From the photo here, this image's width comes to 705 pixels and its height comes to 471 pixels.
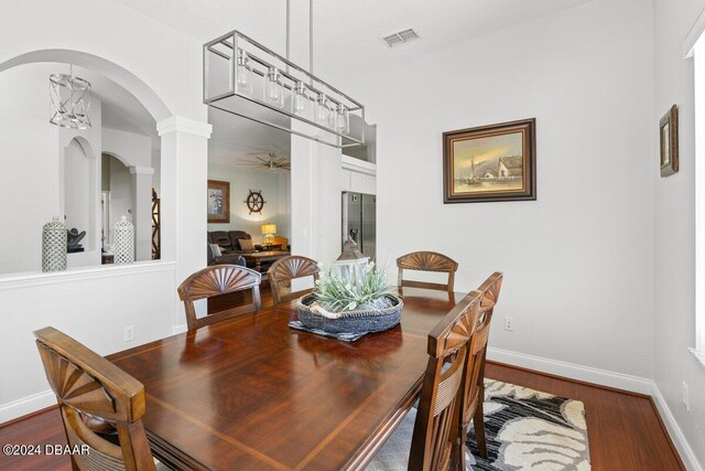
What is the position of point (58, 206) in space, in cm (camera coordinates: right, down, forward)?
(-332, -32, 385)

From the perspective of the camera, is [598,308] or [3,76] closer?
[598,308]

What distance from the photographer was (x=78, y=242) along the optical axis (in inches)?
178

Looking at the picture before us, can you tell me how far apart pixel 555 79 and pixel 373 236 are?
3030 mm

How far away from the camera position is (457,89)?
3168 mm

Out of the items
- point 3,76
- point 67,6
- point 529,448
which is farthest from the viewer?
point 3,76

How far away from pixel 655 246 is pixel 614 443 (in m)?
1.33

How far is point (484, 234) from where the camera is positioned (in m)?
3.04

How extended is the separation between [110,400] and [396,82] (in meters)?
3.60

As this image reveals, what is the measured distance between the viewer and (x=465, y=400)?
1258mm

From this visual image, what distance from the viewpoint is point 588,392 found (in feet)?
8.07

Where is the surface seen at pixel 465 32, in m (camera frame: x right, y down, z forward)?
(0.99, -1.78, 2.99)

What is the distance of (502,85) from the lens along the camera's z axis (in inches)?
116

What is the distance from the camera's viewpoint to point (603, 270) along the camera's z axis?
2.55 metres

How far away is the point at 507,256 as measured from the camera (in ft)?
9.61

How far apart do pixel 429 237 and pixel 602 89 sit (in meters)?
1.76

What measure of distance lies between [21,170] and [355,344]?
4161 millimetres

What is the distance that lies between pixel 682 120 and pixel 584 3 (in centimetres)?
143

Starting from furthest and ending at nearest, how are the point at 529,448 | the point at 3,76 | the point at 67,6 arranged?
the point at 3,76
the point at 67,6
the point at 529,448

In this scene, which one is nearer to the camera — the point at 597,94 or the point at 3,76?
the point at 597,94

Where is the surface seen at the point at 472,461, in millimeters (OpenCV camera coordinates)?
(490, 925, 1394)

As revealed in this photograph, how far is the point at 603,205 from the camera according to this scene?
2537 millimetres

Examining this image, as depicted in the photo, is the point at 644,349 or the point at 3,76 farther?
the point at 3,76
